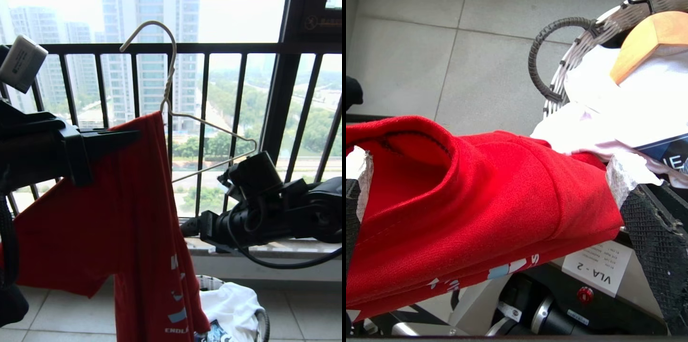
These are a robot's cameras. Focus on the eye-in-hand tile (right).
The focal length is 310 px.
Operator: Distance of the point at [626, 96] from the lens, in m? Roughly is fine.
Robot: 0.47 m from the camera.
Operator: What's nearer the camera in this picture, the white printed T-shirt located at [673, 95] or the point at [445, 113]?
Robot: The white printed T-shirt located at [673, 95] is closer to the camera.
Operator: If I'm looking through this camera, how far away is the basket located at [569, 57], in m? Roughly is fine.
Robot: Roughly 0.52 m.
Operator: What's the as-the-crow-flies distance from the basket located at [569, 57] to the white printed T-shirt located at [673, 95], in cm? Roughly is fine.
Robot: 17 cm
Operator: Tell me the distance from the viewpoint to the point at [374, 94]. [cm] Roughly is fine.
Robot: Looks like 125 cm.
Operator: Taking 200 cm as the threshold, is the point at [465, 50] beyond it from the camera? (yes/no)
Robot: No.
